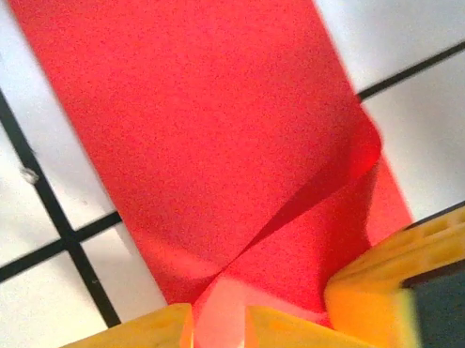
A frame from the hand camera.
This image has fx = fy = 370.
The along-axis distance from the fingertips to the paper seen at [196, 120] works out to 2in.
